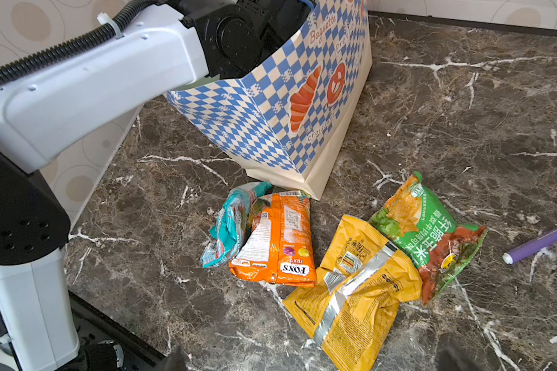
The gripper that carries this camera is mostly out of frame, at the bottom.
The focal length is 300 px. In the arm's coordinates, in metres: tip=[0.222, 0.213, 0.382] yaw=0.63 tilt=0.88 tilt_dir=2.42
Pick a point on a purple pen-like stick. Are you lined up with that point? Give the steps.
Purple pen-like stick: pixel (552, 237)
Going straight down, the gripper lands at: (379, 340)
Gap right in the image ≈ 0.235 m
Gap up in the image ≈ 0.120 m
Image right, in the arm's axes = (cos(yaw), sin(yaw)) = (cos(0.63), sin(0.63)) = (0.808, 0.589)
Image up, in the arm's axes = (-sin(yaw), cos(yaw)) = (-0.589, 0.808)
Move = gap right × image right + gap up × image up = 0.235 × (0.808, 0.589) + 0.120 × (-0.589, 0.808) = (0.119, 0.235) m
Target = tip + move = (0.222, 0.213) + (0.119, 0.235) = (0.341, 0.448) m
Distance to move = √(0.119² + 0.235²) = 0.263 m
Lined up (within 0.02 m)? 0.263 ≥ 0.02, so no
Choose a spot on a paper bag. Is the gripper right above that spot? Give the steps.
Paper bag: pixel (281, 106)
Going straight down, the gripper lands at: (379, 340)
Gap right in the image ≈ -0.082 m
Gap up in the image ≈ 0.228 m
Image right, in the arm's axes = (cos(yaw), sin(yaw)) = (cos(0.63), sin(0.63)) = (0.808, 0.589)
Image up, in the arm's axes = (-sin(yaw), cos(yaw)) = (-0.589, 0.808)
Move = gap right × image right + gap up × image up = -0.082 × (0.808, 0.589) + 0.228 × (-0.589, 0.808) = (-0.201, 0.136) m
Target = tip + move = (0.222, 0.213) + (-0.201, 0.136) = (0.021, 0.349) m
Distance to move = √((-0.201)² + 0.136²) = 0.243 m
Lined up (within 0.02 m)? 0.243 ≥ 0.02, so no
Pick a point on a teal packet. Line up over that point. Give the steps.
Teal packet: pixel (231, 222)
Going straight down, the gripper lands at: (379, 340)
Gap right in the image ≈ -0.186 m
Gap up in the image ≈ 0.137 m
Image right, in the arm's axes = (cos(yaw), sin(yaw)) = (cos(0.63), sin(0.63)) = (0.808, 0.589)
Image up, in the arm's axes = (-sin(yaw), cos(yaw)) = (-0.589, 0.808)
Move = gap right × image right + gap up × image up = -0.186 × (0.808, 0.589) + 0.137 × (-0.589, 0.808) = (-0.231, 0.001) m
Target = tip + move = (0.222, 0.213) + (-0.231, 0.001) = (-0.009, 0.214) m
Distance to move = √((-0.231)² + 0.001²) = 0.231 m
Already lined up (within 0.02 m)? 0.231 ≥ 0.02, so no
